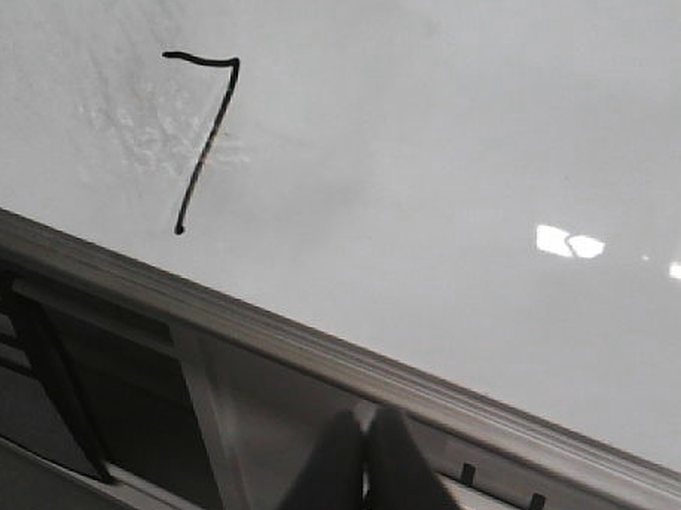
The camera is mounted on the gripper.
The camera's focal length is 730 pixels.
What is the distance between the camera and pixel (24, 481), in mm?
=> 1197 mm
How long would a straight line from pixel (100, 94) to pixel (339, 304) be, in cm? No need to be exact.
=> 15 cm
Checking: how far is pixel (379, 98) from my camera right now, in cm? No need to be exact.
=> 30 cm
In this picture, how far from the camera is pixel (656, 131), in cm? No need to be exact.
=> 26 cm
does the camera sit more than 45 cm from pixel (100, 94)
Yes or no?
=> no
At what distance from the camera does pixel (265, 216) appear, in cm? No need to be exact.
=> 32 cm
